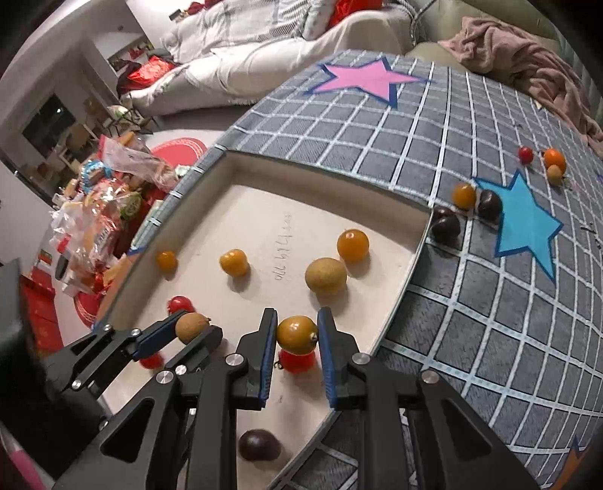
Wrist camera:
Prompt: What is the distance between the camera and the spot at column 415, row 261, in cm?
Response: 12.4 centimeters.

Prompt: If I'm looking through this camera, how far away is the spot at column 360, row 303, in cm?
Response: 15.2 centimeters.

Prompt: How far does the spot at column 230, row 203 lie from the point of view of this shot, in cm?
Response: 22.5 centimeters.

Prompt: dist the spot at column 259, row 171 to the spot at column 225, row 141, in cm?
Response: 11.2 centimeters.

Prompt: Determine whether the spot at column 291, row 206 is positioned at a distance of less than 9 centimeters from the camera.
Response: No.

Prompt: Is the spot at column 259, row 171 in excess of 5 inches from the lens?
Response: Yes.

